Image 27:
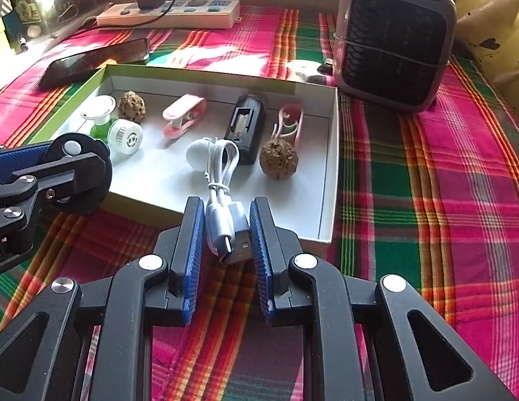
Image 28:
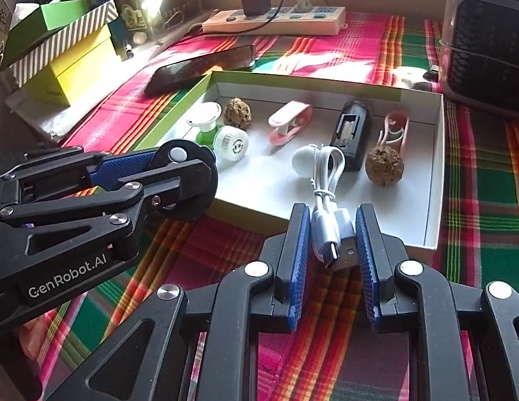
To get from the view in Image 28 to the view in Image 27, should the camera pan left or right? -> right
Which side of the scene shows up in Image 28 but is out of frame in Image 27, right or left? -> left
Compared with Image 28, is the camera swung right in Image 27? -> yes
